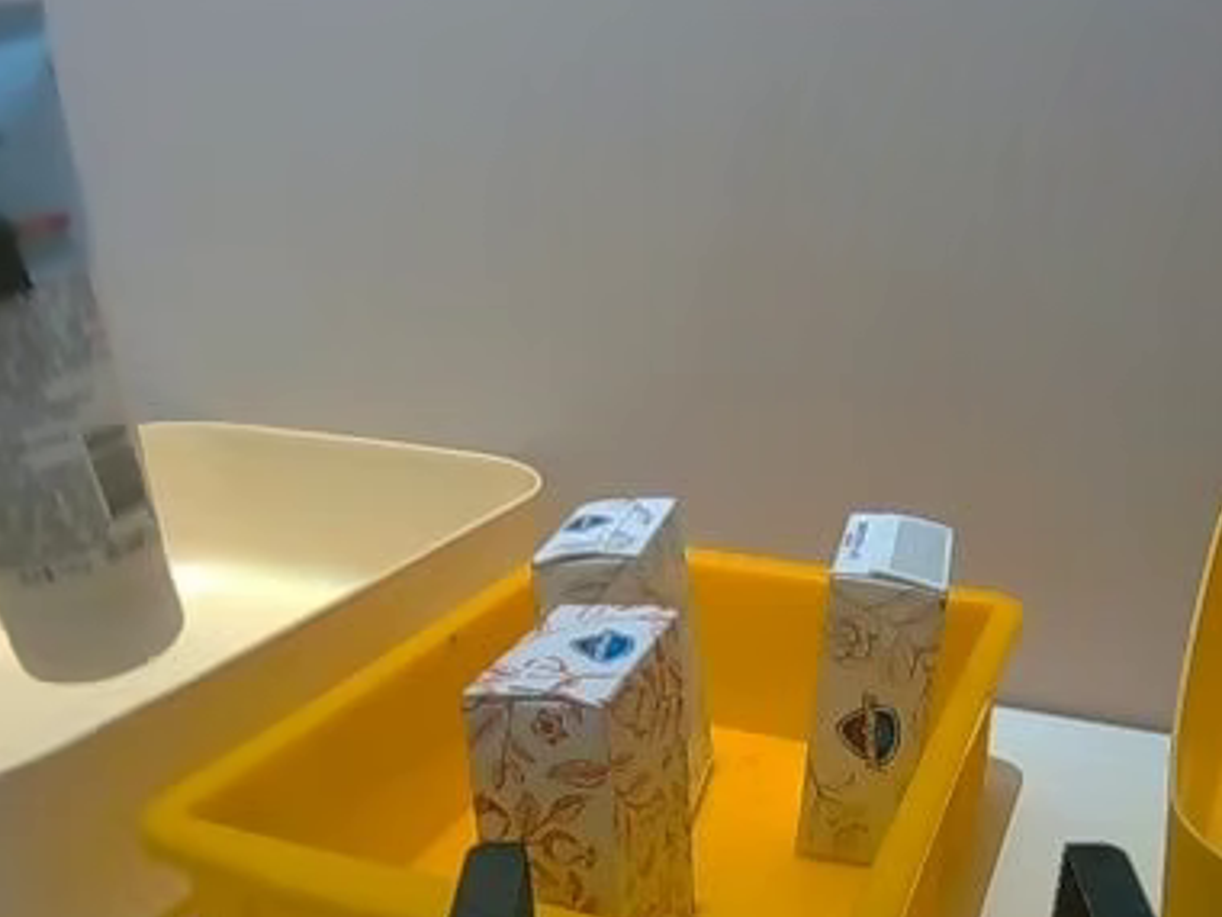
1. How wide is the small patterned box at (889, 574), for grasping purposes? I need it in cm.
About 3.3 centimeters.
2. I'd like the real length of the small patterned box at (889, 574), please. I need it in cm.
About 11.1 centimeters.
